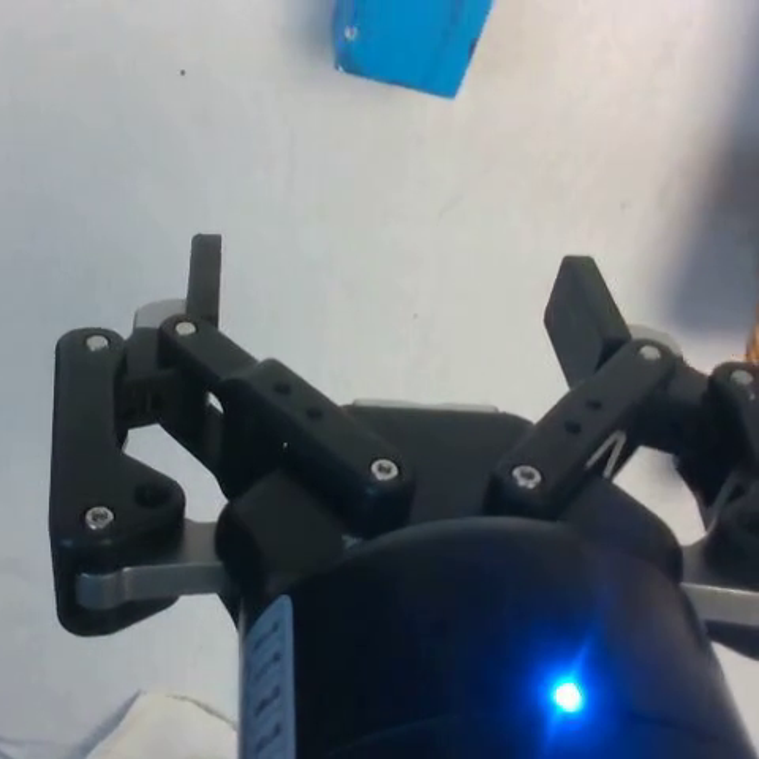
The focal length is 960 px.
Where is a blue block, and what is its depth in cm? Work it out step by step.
Location: (413, 41)
Edge pixels: (334, 49), (475, 49)
Apparent span = 475 − 334 = 141 px
True span ≈ 5.3 cm
Distance = focal length × true span / apparent span = 960 × 5.3 / 141 = 36.1 cm
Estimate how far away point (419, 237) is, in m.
0.472
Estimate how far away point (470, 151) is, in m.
0.441
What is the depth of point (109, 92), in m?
0.428
